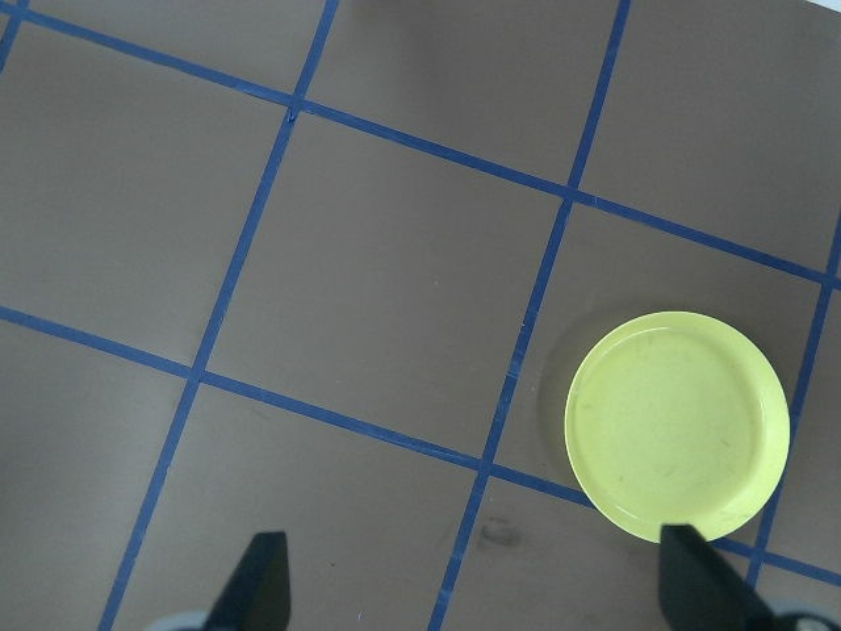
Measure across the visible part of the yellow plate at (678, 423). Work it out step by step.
Real size ≈ 18.4 cm
Opposite edges: (564, 427), (789, 427)
Size in pixels = 789 - 564 = 225 px
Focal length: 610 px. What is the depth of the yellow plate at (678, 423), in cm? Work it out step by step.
Distance from the camera = focal length × real size / size in pixels = 610 × 18.4 / 225 = 49.9 cm
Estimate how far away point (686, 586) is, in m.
0.130
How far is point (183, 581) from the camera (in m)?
0.473
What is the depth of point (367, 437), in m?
0.488
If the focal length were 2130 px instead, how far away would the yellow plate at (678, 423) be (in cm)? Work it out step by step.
Distance from the camera = focal length × real size / size in pixels = 2130 × 18.4 / 225 = 174.2 cm
